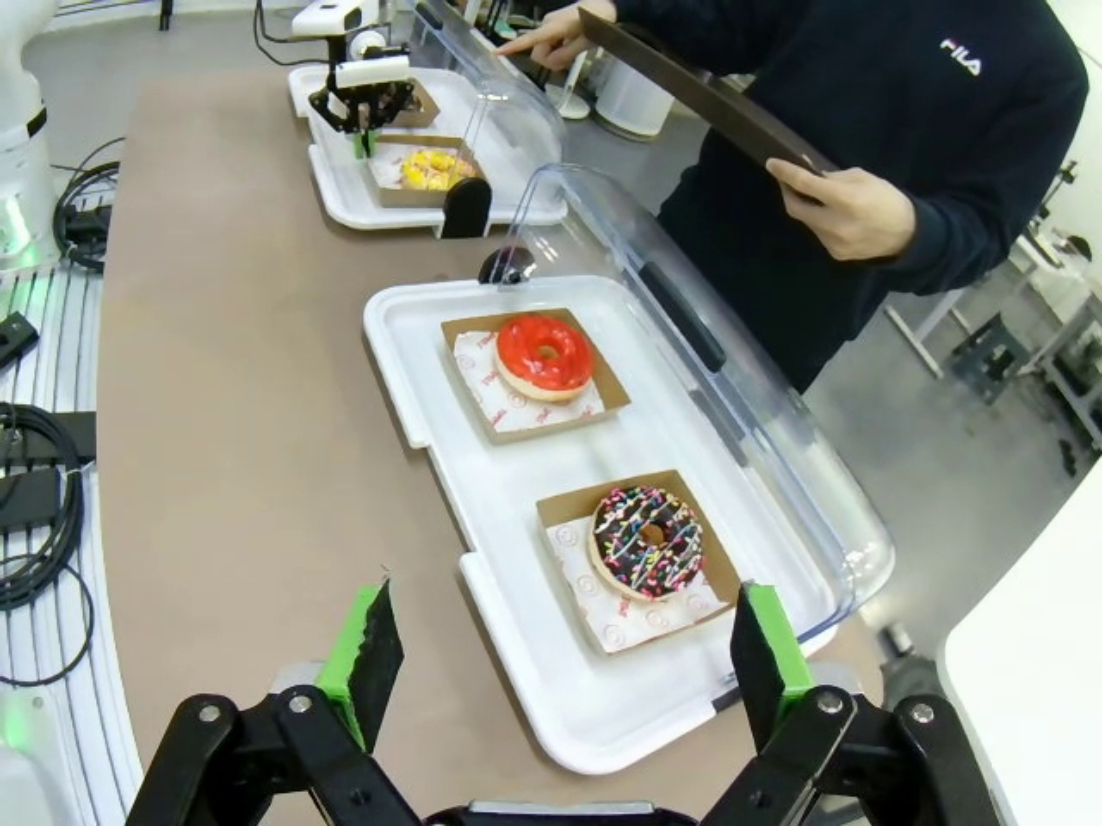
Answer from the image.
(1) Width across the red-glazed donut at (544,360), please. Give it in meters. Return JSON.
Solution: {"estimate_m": 0.089}
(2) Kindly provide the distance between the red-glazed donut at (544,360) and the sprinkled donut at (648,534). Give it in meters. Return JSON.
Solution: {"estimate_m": 0.188}
